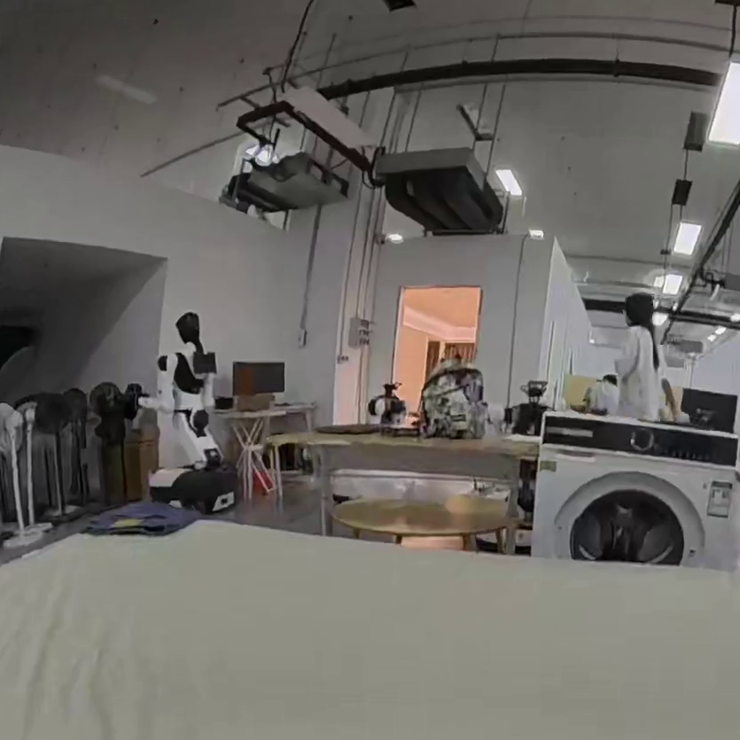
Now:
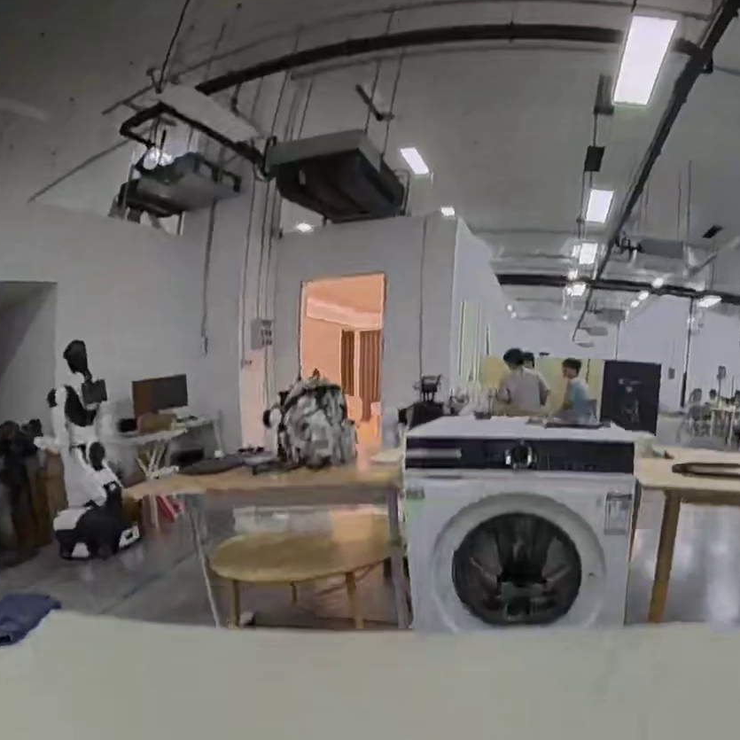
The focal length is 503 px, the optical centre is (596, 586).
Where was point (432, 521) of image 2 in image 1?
[559, 491]
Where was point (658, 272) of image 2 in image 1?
[738, 307]
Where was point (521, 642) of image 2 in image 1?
[654, 571]
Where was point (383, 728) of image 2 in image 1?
[559, 604]
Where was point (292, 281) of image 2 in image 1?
[392, 286]
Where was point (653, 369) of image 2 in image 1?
[729, 400]
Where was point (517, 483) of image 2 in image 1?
[636, 464]
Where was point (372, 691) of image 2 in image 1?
[542, 585]
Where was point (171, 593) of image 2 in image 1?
hidden
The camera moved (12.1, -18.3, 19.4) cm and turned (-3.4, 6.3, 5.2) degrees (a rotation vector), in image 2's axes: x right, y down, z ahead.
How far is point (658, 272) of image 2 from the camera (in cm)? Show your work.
Same point in image 1: (738, 307)
Lens distortion: too large to triangulate
Estimated depth ≈ 697.9 cm
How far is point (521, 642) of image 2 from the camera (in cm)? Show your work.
Same point in image 1: (654, 571)
Lens distortion: small
Corrected for the turn = (654, 571) rotated by (3.4, -6.3, -5.2) degrees = (596, 539)
Parallax in y = 539 - 642 = -103 px
Pixels from centre = 539 - 586 = -47 px
Depth = (focal length × move down - pixels from centre × move ahead) / parallax = (503 × (-18.3) - (-47) × 19.4) / (-103) = (-9204.9 - (-911.8)) / (-103) = -8293.1 / (-103) = 80.5 cm
